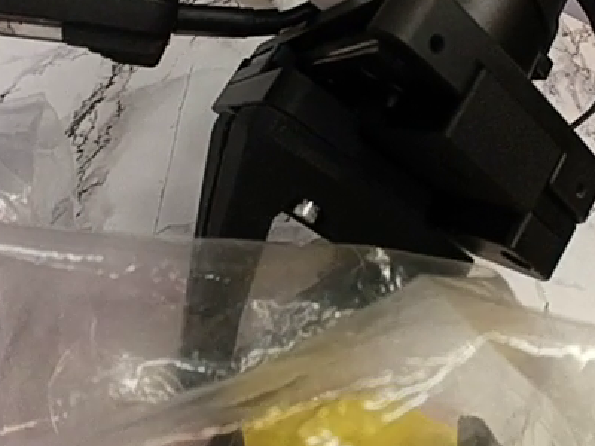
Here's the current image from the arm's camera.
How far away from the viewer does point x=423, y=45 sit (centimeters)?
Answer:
Roughly 7.4 centimeters from the viewpoint.
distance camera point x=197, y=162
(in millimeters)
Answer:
It's about 213 millimeters away.
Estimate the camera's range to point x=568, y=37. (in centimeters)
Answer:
38.2 centimeters from the camera.
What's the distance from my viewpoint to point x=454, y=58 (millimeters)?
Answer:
It's roughly 77 millimeters from the lens.
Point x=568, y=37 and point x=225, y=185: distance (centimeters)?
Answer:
About 40.8 centimeters apart.
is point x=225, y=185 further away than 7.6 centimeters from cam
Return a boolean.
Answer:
true
